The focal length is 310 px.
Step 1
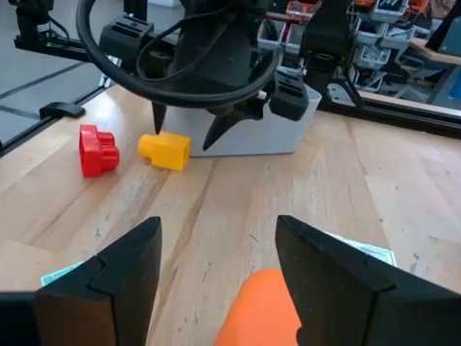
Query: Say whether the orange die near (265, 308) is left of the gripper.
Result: No.
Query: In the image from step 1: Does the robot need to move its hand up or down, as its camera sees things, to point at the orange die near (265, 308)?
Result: The answer is down.
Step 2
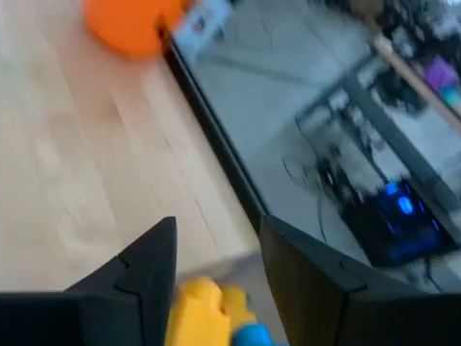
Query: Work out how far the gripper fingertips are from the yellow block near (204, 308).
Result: Something like 90 millimetres.
